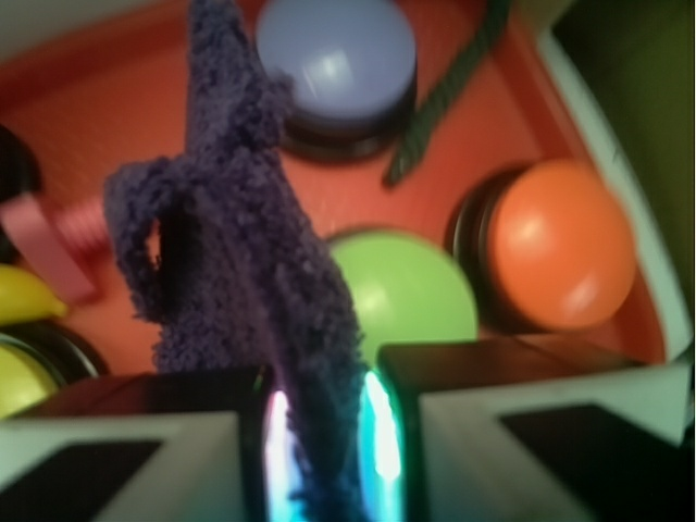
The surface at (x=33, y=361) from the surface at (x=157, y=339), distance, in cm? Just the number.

4.6

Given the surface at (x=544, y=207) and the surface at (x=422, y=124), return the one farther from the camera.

surface at (x=422, y=124)

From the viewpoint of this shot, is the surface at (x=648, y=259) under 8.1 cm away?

no

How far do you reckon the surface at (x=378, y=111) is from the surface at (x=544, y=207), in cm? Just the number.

8.0

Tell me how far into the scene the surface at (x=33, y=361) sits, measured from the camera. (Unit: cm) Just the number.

12.5

